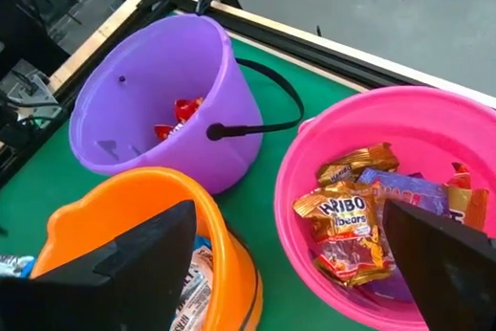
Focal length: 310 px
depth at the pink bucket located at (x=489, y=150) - 0.19 m
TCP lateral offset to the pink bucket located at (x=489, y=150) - 0.13 m to the right
